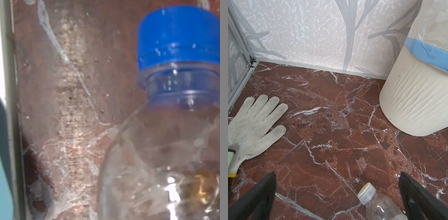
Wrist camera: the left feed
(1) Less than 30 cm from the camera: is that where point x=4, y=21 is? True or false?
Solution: True.
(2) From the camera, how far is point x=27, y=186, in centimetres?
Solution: 15.4 cm.
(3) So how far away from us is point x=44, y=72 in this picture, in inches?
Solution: 6.1 in.
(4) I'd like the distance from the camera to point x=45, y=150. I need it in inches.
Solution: 6.0 in.
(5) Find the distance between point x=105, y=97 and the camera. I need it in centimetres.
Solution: 14.9 cm.
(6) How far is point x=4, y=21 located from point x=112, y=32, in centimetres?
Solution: 4.8 cm.
